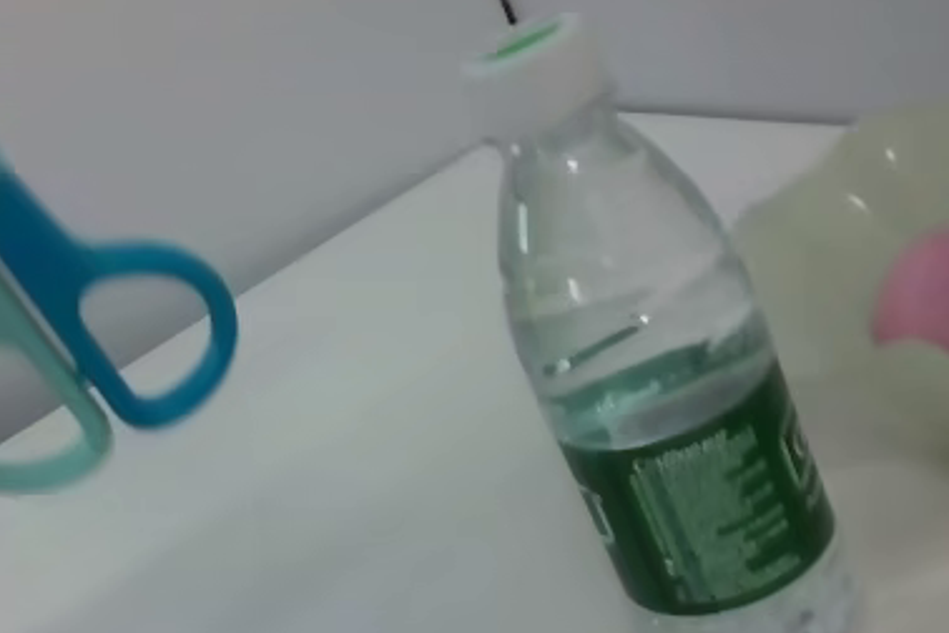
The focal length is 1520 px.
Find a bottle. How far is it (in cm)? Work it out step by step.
Pixel: (656, 365)
Endpoints: (534, 399), (758, 309)
Apparent size = sqrt((758 - 534)^2 + (399 - 309)^2) = 241 px
Actual size: about 5.8 cm
Depth = focal length * actual size / apparent size = 1520 * 5.8 / 241 = 36.6 cm
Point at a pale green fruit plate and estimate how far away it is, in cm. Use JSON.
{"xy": [890, 204], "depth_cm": 54.2}
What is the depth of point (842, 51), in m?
0.683
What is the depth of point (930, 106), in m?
0.548
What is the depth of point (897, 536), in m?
0.438
